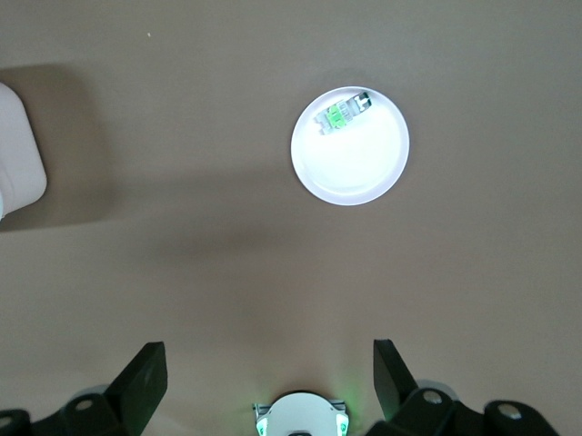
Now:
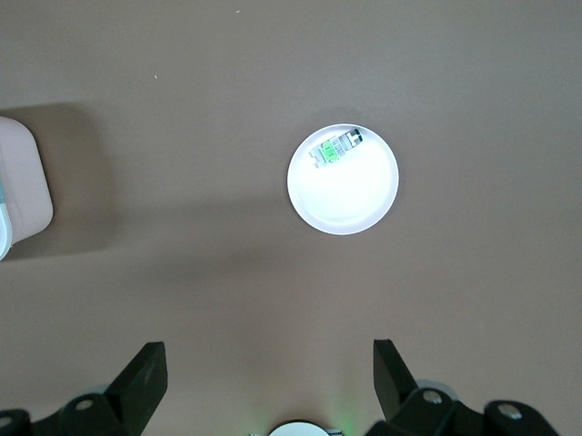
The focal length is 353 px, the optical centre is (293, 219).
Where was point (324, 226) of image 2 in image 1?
[330, 197]
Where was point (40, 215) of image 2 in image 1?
[33, 185]
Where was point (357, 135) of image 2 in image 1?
[366, 99]
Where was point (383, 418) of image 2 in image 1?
on the gripper
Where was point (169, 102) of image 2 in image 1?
[164, 62]
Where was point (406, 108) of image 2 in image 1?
[420, 69]
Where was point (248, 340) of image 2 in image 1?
[251, 312]
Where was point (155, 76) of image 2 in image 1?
[149, 34]
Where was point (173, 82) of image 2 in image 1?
[168, 40]
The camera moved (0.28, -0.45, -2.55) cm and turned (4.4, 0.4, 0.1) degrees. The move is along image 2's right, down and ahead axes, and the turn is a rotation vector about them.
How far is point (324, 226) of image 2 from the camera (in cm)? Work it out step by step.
Same point in image 1: (330, 197)
Lens distortion: small
Corrected for the turn = (330, 197) rotated by (-4.4, -0.4, -0.1) degrees = (327, 224)
Parallax in x = 327 - 324 = 3 px, too small to triangulate
Depth ~ 60.6 cm
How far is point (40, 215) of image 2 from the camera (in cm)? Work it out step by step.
Same point in image 1: (33, 185)
Lens distortion: small
Corrected for the turn = (33, 185) rotated by (-4.4, -0.4, -0.1) degrees = (30, 213)
Parallax in x = 30 - 40 = -10 px
Pixels from centre = 30 - 293 = -263 px
Depth = (focal length * move right - pixels from centre * move ahead) / parallax = (353 * 0.28 - (-263) * (-2.55)) / (-10) = (98.84 - 670.65) / (-10) = -571.81 / (-10) = 57.2 cm
